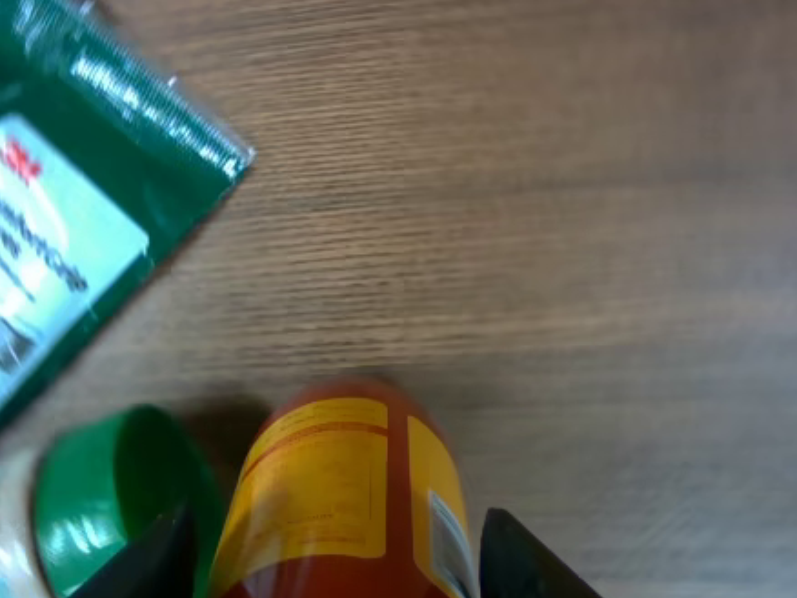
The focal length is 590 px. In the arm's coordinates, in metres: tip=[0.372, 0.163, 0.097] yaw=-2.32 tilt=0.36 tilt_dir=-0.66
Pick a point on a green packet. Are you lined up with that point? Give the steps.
Green packet: at (0, 168)
Where the gripper would land: (351, 399)
Gap right in the image ≈ -0.115 m
Gap up in the image ≈ 0.077 m
Image right, in the arm's axes = (cos(yaw), sin(yaw)) = (cos(-2.32), sin(-2.32)) = (-0.681, -0.732)
Image up, in the arm's axes = (-sin(yaw), cos(yaw)) = (0.732, -0.681)
Move = gap right × image right + gap up × image up = -0.115 × (-0.681, -0.732) + 0.077 × (0.732, -0.681) = (0.135, 0.032) m
Goal = tip + move = (0.372, 0.163) + (0.135, 0.032) = (0.507, 0.195) m
Distance to move = √(0.135² + 0.032²) = 0.139 m
Lined up (within 0.02 m)? 0.139 ≥ 0.02, so no
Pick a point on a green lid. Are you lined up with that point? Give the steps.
Green lid: at (124, 469)
Where the gripper would land: (351, 399)
Gap right in the image ≈ -0.058 m
Gap up in the image ≈ -0.008 m
Image right, in the arm's axes = (cos(yaw), sin(yaw)) = (cos(-2.32), sin(-2.32)) = (-0.681, -0.732)
Image up, in the arm's axes = (-sin(yaw), cos(yaw)) = (0.732, -0.681)
Move = gap right × image right + gap up × image up = -0.058 × (-0.681, -0.732) + (-0.008) × (0.732, -0.681) = (0.034, 0.048) m
Goal = tip + move = (0.372, 0.163) + (0.034, 0.048) = (0.406, 0.211) m
Distance to move = √(0.034² + 0.048²) = 0.059 m
Lined up (within 0.02 m)? 0.059 ≥ 0.02, so no
